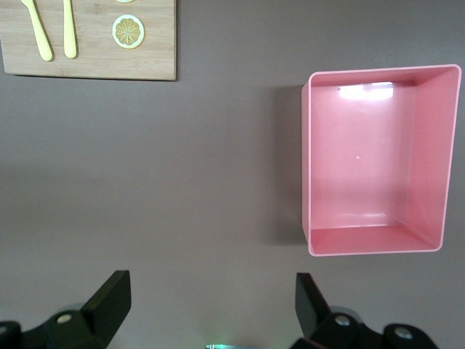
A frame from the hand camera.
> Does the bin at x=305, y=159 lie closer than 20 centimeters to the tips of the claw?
nope
